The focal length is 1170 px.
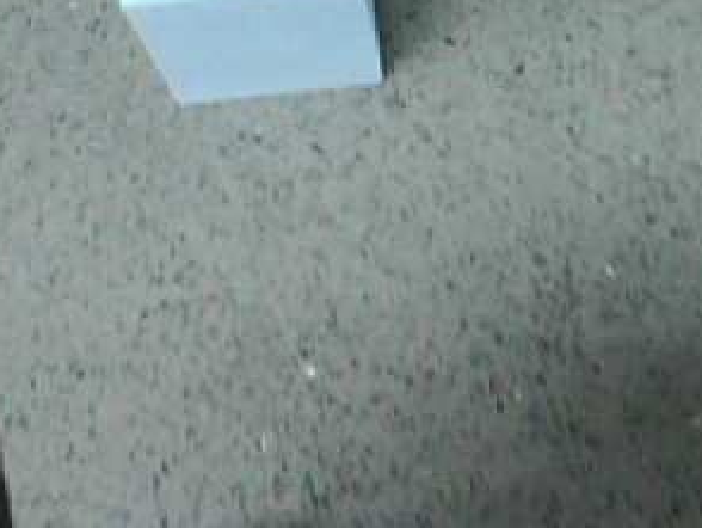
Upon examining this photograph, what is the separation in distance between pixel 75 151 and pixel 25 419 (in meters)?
0.076

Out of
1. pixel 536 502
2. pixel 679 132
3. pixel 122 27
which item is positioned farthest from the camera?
pixel 122 27

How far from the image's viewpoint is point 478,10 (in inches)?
13.31

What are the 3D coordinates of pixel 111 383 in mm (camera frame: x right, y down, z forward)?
(-64, 32, 320)

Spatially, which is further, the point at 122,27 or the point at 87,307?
the point at 122,27

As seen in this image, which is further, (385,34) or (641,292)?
(385,34)

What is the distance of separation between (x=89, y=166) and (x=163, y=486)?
3.69 inches

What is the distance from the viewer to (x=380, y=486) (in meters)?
0.304

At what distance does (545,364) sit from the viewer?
30.8 cm

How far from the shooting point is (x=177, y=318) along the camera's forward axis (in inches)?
12.72

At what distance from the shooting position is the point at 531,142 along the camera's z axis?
325mm

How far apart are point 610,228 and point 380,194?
0.208 feet

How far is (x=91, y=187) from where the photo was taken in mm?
337

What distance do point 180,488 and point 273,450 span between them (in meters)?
0.026

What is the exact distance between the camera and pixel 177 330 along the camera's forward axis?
0.322m

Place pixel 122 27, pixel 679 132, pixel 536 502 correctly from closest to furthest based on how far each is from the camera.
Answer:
pixel 536 502 < pixel 679 132 < pixel 122 27

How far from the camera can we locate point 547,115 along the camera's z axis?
0.326 m

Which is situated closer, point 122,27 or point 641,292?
point 641,292

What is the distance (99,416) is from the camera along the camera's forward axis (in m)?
0.318

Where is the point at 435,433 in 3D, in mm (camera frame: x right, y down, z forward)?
(22, 43, 306)

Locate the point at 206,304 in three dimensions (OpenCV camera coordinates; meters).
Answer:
(-0.039, 0.011, 0.323)

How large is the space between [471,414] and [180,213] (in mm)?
98

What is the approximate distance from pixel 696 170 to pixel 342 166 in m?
0.097
